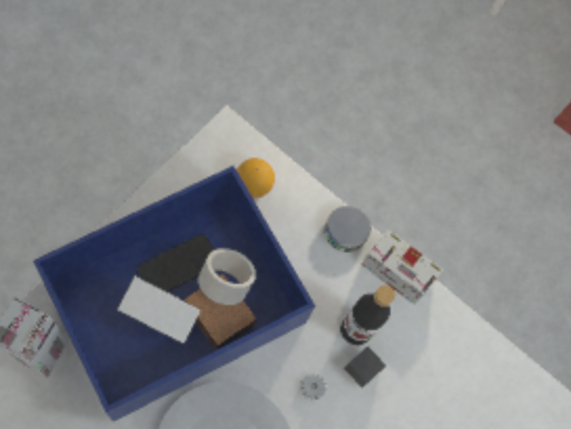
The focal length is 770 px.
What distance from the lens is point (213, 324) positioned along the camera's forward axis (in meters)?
1.356

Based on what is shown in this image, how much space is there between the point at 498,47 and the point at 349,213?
1412mm

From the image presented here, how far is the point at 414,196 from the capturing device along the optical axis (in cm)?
244.1

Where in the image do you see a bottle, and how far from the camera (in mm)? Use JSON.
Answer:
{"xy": [368, 316], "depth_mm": 1294}

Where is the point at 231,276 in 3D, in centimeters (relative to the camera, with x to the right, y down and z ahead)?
(-10.2, 11.8, 145.9)

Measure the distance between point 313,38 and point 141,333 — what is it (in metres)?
1.498

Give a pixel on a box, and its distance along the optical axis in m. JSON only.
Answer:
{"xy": [158, 310], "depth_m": 1.292}

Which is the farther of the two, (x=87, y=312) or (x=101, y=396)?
(x=87, y=312)

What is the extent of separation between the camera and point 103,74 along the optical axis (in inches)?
98.08

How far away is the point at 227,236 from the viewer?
4.887 feet

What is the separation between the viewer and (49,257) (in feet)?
4.307

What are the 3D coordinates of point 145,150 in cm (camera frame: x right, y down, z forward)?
(-43.7, -20.0, 240.5)

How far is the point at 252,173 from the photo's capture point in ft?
4.826

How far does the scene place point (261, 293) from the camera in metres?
1.453

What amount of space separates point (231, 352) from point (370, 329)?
239 millimetres

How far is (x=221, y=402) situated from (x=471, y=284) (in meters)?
1.196

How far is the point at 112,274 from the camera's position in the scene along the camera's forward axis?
1434 mm
